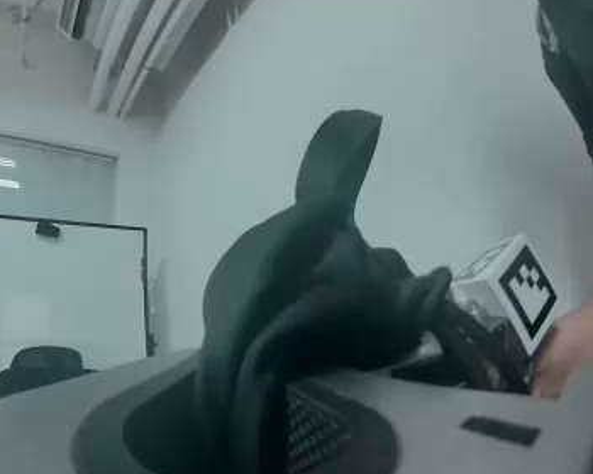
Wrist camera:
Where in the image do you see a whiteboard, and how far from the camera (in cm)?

(x=24, y=305), 72.6 centimeters

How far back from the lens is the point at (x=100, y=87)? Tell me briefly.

Roughly 128.7 centimeters.

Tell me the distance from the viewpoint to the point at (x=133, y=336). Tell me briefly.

Approximately 108.5 centimeters.

